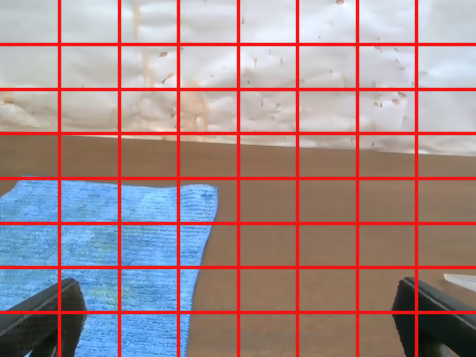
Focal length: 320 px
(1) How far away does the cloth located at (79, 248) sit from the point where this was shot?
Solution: 34.9 cm
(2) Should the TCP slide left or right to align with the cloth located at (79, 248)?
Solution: left
